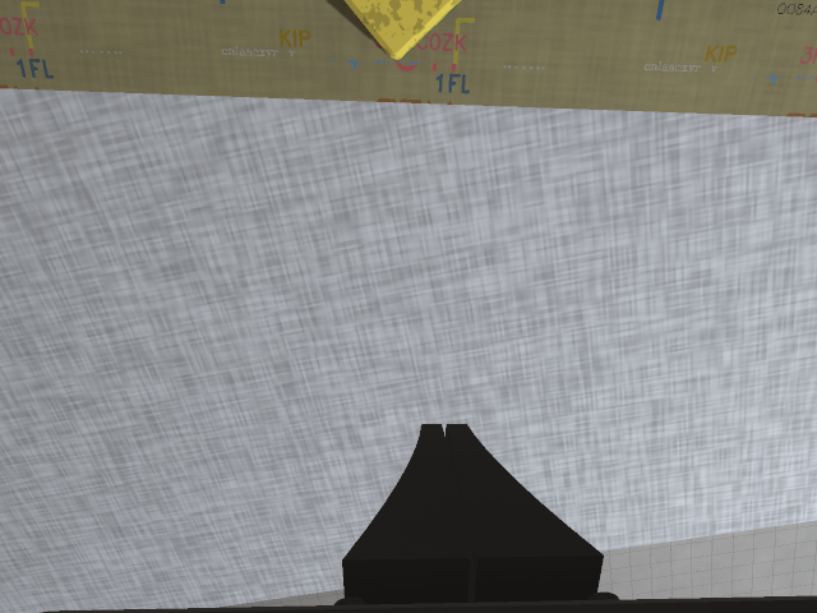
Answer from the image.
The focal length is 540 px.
[request] is it lined up with the surface at (x=395, y=296) within 0.01 m or not
A) No
B) Yes
[reply] A)
[request] Which gripper-frame move puts the fingers right at the surface at (x=331, y=489)?
A) 0.051 m left, 0.140 m up, 0.147 m forward
B) 0.051 m left, 0.140 m down, 0.147 m forward
C) 0.051 m right, 0.140 m down, 0.147 m forward
D) 0.051 m right, 0.140 m up, 0.147 m forward
[reply] B)
[request] Moving forward 0.19 m along where it's aimed, does the hand stay short of the surface at (x=395, y=296)?
A) No
B) Yes
[reply] A)
[request] What distance along the pointing axis separates the jaws from the surface at (x=594, y=399)?
A) 0.216 m
B) 0.144 m
[reply] B)
[request] In this wrist-cam shot, is the surface at (x=594, y=399) right of the fingers?
A) Yes
B) No
[reply] A)
